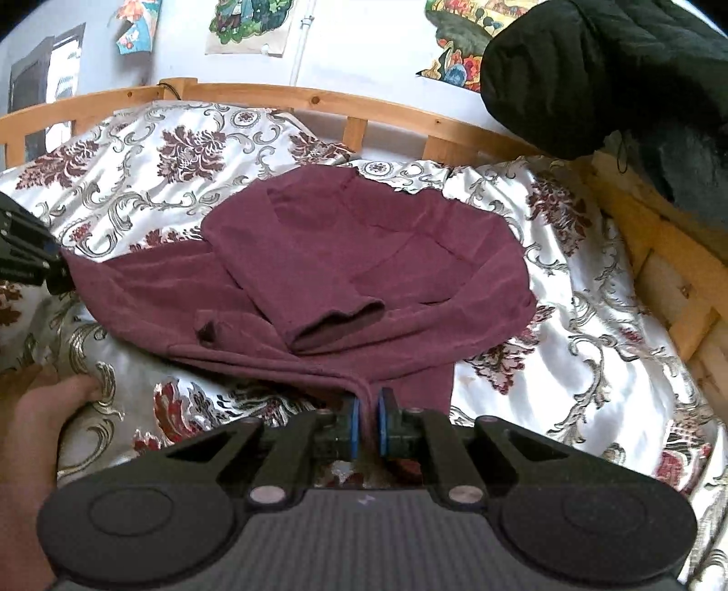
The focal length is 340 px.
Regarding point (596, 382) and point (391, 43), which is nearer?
point (596, 382)

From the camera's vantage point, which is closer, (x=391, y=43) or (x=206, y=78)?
(x=391, y=43)

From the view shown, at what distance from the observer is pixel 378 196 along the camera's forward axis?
53.0cm

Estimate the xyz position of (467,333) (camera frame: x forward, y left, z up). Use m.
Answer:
(0.298, -0.089, -0.014)

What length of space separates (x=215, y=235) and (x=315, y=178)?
229 millimetres

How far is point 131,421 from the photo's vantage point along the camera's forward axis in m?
0.186

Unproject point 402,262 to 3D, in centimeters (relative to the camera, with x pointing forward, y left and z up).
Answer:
(42.3, -4.3, 7.0)

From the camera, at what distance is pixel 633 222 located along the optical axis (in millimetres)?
430

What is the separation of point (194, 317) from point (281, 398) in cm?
11.6

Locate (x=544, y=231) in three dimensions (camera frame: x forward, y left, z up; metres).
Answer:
(0.452, -0.266, 0.131)

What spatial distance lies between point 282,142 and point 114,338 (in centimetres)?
60.9

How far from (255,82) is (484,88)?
1.990ft

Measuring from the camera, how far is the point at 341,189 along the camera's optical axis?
1.757ft

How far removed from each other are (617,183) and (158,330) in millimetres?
756

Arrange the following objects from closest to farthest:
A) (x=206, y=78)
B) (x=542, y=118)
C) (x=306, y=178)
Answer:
1. (x=542, y=118)
2. (x=306, y=178)
3. (x=206, y=78)

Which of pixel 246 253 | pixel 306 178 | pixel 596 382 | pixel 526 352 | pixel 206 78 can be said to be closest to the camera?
pixel 596 382

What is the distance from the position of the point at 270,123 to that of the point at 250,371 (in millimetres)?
690

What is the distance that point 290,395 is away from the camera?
0.216 m

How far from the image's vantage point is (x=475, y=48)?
58.3cm

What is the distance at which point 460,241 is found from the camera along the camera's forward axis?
450 mm

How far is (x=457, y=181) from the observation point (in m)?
0.592

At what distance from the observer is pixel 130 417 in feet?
0.616

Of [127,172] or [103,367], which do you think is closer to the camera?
[103,367]
